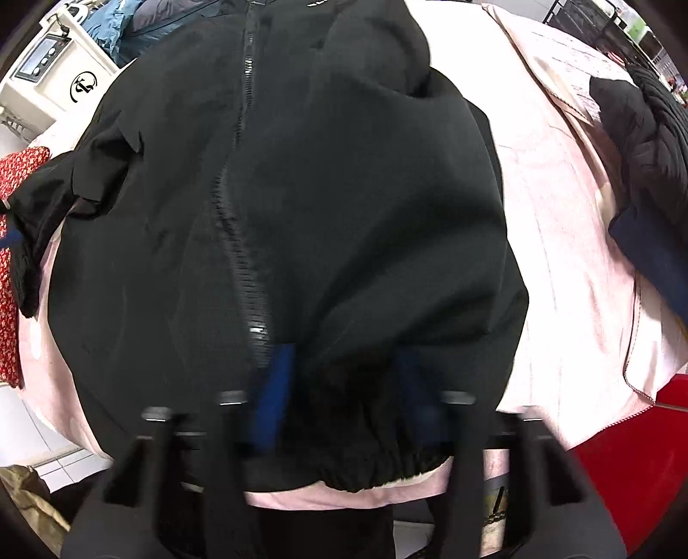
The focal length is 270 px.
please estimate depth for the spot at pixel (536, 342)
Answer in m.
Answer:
It's roughly 0.212 m from the lens.
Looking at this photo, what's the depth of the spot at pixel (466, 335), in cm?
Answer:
It's roughly 11.0 cm from the lens.
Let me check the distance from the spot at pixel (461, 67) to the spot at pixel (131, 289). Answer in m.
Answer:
That's roughly 0.452 m.
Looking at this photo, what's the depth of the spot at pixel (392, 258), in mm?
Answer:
108 mm from the camera.
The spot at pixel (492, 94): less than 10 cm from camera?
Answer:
no
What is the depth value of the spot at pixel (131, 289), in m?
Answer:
Maybe 0.146 m.
